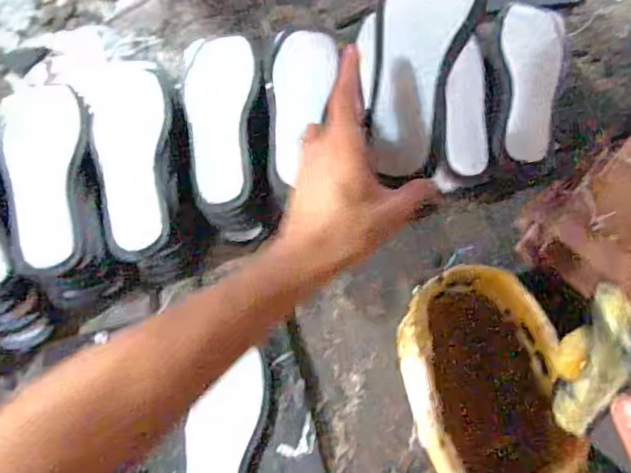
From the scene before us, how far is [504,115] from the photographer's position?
59.2cm

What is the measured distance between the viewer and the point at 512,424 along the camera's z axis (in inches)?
21.30

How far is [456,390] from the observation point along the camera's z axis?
562mm

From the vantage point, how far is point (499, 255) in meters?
0.595

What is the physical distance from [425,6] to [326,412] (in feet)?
1.352

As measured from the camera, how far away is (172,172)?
586 millimetres

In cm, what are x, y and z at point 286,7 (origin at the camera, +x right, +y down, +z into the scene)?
(-4.3, -35.0, 79.3)

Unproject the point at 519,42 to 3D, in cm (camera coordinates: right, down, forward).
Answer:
(25.1, -23.9, 62.5)

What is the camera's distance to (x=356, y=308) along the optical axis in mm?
618

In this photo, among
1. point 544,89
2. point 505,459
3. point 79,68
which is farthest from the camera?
point 79,68

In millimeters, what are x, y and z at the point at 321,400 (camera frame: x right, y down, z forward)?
(8, 178, 569)

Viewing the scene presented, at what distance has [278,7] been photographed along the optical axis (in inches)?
31.22

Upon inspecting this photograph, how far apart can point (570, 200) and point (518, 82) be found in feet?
0.503

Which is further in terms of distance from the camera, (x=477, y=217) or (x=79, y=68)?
(x=79, y=68)

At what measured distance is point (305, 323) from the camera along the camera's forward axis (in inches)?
23.59

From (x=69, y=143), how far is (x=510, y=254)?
504mm

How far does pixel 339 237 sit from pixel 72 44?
636mm

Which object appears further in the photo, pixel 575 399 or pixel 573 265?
pixel 573 265

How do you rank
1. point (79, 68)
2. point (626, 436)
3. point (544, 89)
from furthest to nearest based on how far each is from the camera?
point (79, 68)
point (544, 89)
point (626, 436)

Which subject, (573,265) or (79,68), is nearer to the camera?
(573,265)

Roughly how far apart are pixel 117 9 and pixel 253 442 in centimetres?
65.1

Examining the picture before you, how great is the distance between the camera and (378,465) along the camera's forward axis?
0.552m

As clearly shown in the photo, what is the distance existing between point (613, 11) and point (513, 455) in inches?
25.11
